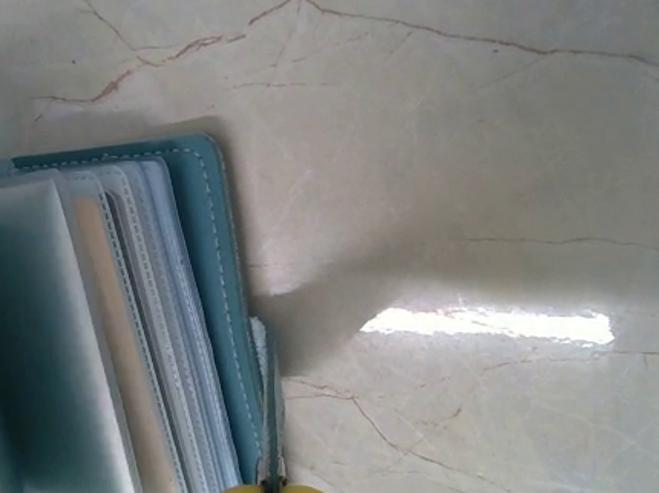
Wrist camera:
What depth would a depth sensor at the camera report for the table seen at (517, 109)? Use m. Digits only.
0.110
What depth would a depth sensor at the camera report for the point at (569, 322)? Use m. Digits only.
0.120
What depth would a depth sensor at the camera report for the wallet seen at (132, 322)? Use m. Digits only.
0.129
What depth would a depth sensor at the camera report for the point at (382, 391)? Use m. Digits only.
0.138
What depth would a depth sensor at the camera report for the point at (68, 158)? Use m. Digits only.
0.141
